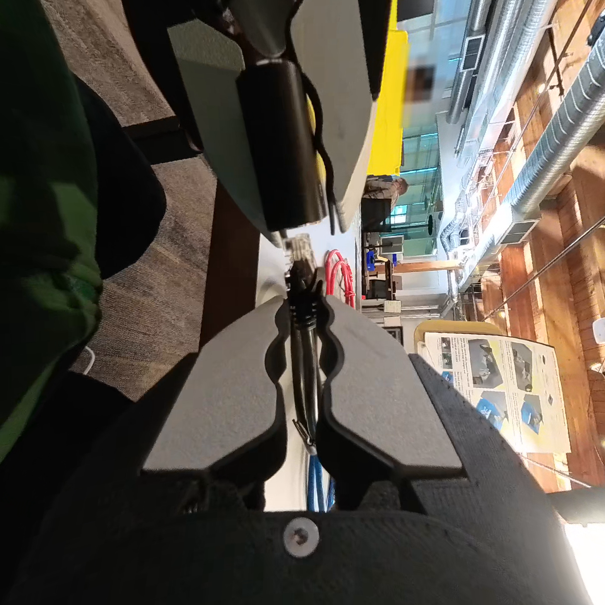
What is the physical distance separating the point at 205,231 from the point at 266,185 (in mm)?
1720

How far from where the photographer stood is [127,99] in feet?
3.976

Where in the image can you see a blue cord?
(318, 485)

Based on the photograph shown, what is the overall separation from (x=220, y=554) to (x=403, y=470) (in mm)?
37

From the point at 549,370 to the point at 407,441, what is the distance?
102.3 cm

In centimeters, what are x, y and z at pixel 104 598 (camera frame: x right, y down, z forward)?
(-2.7, 4.1, 4.1)

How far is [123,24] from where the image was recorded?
1.220m

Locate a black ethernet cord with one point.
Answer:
(304, 368)

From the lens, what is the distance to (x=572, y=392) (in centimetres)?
388.4

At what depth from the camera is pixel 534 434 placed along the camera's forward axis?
733mm

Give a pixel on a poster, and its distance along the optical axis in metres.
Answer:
(499, 388), 0.752 metres

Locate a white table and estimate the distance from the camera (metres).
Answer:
(269, 268), 0.194 metres

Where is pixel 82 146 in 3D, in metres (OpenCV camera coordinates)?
(-0.114, -0.081, 0.171)

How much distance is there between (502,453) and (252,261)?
5.65 inches

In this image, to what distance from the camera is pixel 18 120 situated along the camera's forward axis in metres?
0.143

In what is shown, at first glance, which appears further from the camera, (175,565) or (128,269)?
(128,269)

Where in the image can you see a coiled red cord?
(340,272)

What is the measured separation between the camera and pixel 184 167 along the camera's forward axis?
5.136ft

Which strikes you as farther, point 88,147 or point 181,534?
point 88,147

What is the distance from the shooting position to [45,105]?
153mm

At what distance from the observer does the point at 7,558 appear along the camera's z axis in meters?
0.177

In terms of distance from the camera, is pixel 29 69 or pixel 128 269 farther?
pixel 128 269

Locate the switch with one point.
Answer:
(282, 143)
